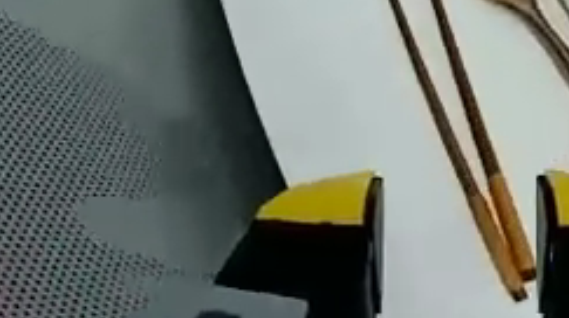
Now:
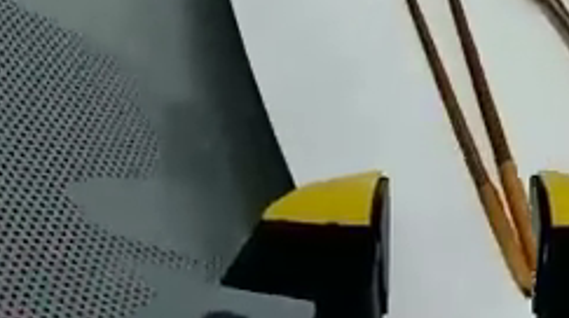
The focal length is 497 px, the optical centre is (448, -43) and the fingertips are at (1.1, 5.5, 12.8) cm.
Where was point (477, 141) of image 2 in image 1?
[466, 152]
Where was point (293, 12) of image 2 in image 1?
[286, 31]
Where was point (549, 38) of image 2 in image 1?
[533, 53]
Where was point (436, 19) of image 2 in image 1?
[424, 36]
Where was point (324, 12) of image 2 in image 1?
[316, 31]
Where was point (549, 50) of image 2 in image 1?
[533, 64]
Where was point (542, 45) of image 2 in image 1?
[526, 60]
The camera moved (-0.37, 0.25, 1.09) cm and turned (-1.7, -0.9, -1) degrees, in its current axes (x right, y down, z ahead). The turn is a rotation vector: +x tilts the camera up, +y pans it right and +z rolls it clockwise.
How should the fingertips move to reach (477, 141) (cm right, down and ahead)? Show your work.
In image 1: (466, 152)
Lens distortion: small
Corrected for the turn = (466, 152) rotated by (1.7, 0.9, 1) degrees = (470, 136)
Parallax in x = 470 − 477 = -7 px, too small to triangulate
Depth by eye ≈ 24.0 cm
Right of the camera ≈ 1.5 cm
Down from the camera ≈ 9.4 cm
From the fingertips = (right, down, depth) − fingertips = (1.5, 9.4, 24.0) − (1.1, 5.5, 12.8) = (0.4, 3.9, 11.2) cm
Between the fingers? no
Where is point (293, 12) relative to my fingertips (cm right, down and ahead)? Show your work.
In image 1: (286, 31)
Lens distortion: small
Corrected for the turn = (286, 31) rotated by (1.7, 0.9, 1) degrees = (294, 13)
Parallax in x = 294 − 293 = 1 px, too small to triangulate
Depth by eye ≈ 27.0 cm
Right of the camera ≈ -8.7 cm
Down from the camera ≈ 3.1 cm
From the fingertips = (right, down, depth) − fingertips = (-8.7, 3.1, 27.0) − (1.1, 5.5, 12.8) = (-9.8, -2.4, 14.2) cm
Between the fingers? no
